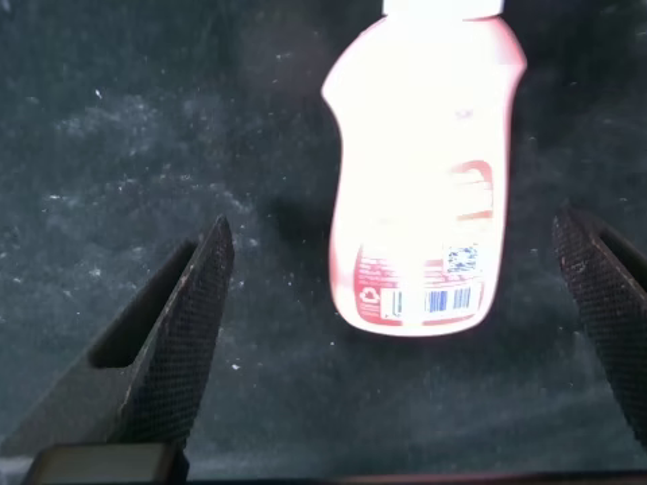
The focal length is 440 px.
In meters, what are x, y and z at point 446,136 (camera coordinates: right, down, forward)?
(0.032, -0.027, 0.109)

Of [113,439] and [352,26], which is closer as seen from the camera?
[113,439]

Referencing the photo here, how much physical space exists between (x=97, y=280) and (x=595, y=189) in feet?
0.593

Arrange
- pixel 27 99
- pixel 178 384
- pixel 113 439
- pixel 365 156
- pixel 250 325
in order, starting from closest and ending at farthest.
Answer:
pixel 113 439 < pixel 178 384 < pixel 365 156 < pixel 27 99 < pixel 250 325

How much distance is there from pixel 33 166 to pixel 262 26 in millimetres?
88

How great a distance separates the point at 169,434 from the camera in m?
0.084

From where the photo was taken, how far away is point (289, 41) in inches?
4.84

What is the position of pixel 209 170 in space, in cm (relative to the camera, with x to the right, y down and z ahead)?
(-3.6, -2.3, 14.4)

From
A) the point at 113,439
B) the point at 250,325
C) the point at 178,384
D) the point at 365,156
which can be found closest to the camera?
the point at 113,439

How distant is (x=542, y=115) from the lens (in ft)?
0.427

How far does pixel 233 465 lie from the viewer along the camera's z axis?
0.717ft

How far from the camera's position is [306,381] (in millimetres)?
189

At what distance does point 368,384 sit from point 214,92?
0.132m

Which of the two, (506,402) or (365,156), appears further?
(506,402)

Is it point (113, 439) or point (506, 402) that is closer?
point (113, 439)

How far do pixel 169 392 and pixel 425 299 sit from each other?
2.98 inches

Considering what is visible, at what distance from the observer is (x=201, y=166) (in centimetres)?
14.3

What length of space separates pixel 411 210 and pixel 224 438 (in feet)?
0.506

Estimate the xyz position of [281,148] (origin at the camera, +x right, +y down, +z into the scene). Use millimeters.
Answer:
(-13, -30, 139)

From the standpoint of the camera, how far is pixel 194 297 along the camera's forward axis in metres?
0.098

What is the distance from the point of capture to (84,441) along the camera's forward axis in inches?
2.55

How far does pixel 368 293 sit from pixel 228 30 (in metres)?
0.085

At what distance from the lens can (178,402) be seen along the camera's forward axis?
88 millimetres
